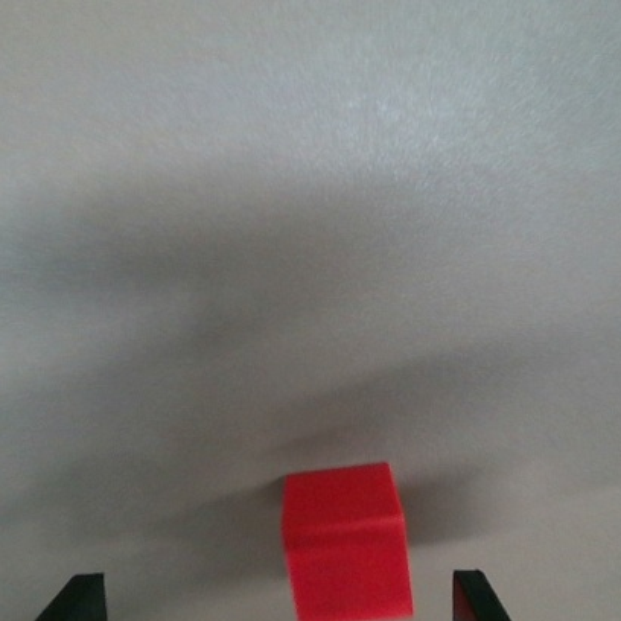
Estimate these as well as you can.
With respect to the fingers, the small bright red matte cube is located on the right.
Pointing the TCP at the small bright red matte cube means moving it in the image up.
